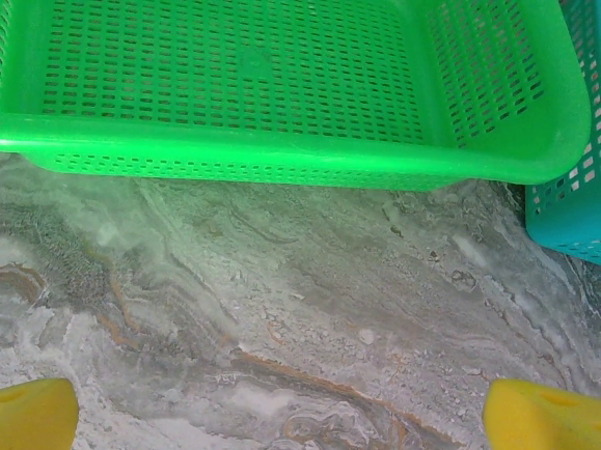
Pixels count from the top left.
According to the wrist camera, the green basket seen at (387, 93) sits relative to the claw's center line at 44 mm up.
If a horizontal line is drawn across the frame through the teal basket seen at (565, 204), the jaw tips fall below it.
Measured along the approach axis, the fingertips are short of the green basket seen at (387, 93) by 285 mm.
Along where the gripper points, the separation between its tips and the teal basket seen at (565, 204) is 203 mm.
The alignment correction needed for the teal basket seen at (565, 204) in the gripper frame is 201 mm to the right and 22 mm down.
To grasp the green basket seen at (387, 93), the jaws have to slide right.
